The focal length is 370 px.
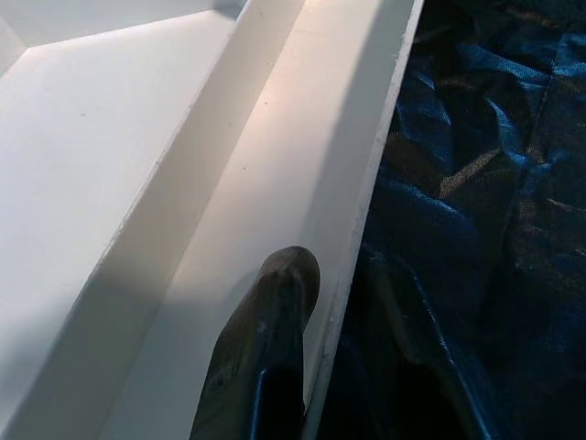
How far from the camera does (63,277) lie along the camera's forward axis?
137 mm

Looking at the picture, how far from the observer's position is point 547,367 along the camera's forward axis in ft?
0.30

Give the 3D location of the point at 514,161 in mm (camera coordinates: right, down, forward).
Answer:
(71, -19, 121)

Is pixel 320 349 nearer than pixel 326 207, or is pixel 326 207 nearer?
pixel 320 349

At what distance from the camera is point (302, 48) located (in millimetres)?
162

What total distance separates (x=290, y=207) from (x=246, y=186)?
0.02 meters

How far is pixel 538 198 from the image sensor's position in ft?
0.37

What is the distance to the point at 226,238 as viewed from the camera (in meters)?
0.13

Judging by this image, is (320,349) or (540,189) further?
(540,189)

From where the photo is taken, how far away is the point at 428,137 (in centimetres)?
13.4

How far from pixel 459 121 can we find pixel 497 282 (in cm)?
6.0

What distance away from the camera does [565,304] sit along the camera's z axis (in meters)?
0.10

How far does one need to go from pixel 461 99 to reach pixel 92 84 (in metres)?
0.19

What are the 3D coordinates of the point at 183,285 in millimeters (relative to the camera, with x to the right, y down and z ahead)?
(-37, 21, 120)

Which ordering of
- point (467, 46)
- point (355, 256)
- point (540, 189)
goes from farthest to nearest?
point (467, 46)
point (540, 189)
point (355, 256)

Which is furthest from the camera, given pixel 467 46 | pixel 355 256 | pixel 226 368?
pixel 467 46

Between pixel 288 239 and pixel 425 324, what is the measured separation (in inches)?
2.35

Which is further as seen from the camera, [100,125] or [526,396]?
[100,125]

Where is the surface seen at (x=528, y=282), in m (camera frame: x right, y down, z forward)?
(0.065, 0.017, 0.103)

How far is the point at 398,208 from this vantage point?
123 millimetres

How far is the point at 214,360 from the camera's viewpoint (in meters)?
0.07

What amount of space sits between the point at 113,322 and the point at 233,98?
0.09 metres

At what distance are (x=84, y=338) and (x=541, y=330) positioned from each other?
0.12 metres
